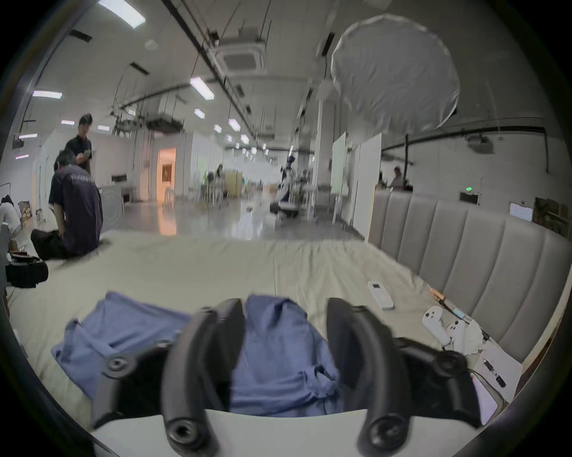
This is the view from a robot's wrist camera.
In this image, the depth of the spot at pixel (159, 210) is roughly 4258 millimeters.
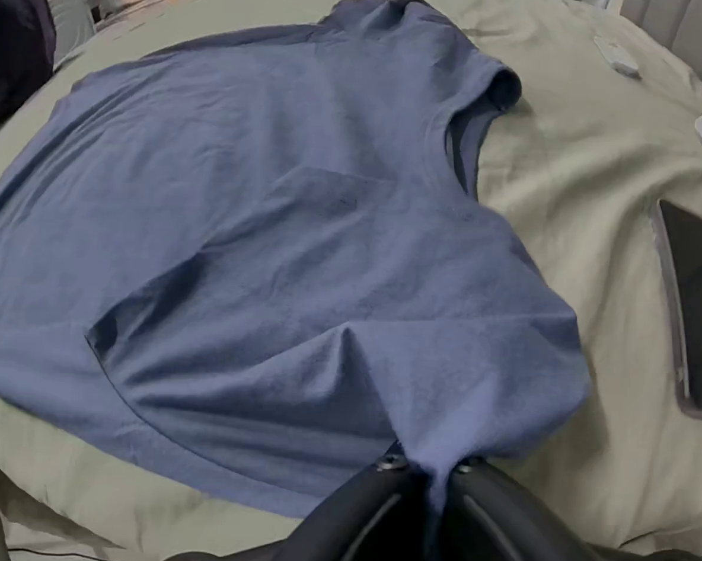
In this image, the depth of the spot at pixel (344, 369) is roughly 119 millimeters.
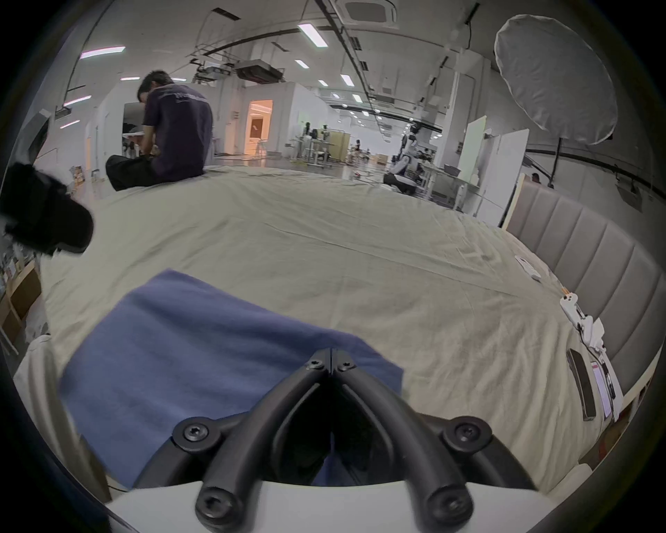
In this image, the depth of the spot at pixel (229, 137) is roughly 5541 millimeters.
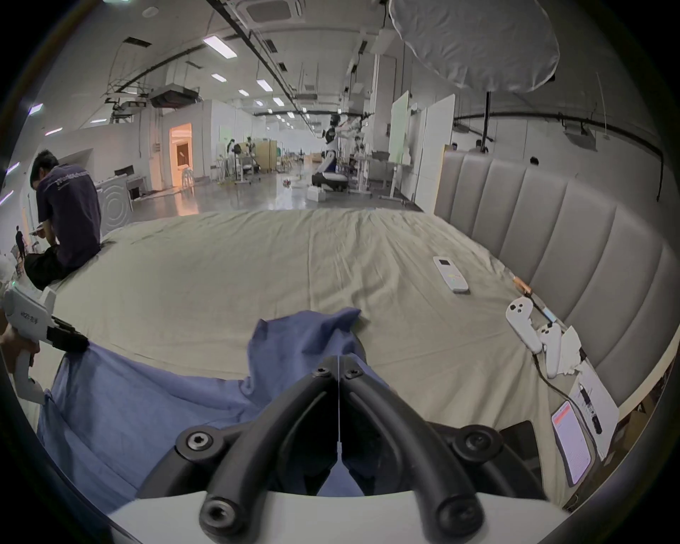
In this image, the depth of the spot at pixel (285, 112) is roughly 5213 millimeters.
